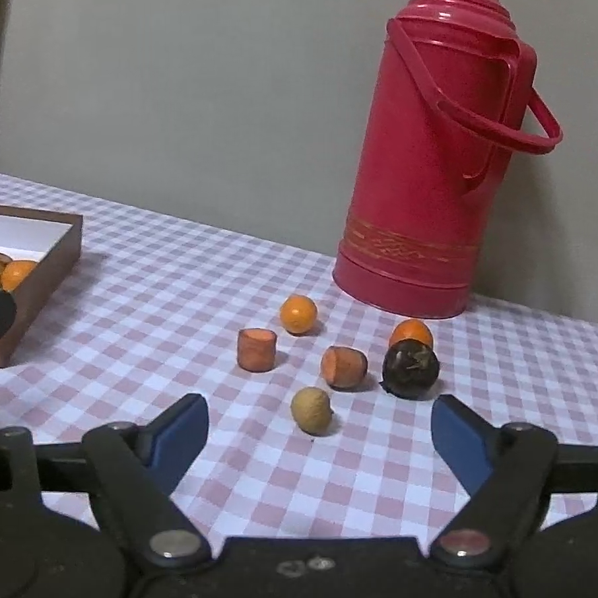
Q: If I poke the left side of the small tan round fruit at (309, 408), as seen in the image, does it move closer to the dark round fruit at (412, 367)?
A: yes
Q: Would a robot be mistaken if it reported that the small tan round fruit at (309, 408) appears right of the dark round fruit at (412, 367) in the camera image?
A: yes
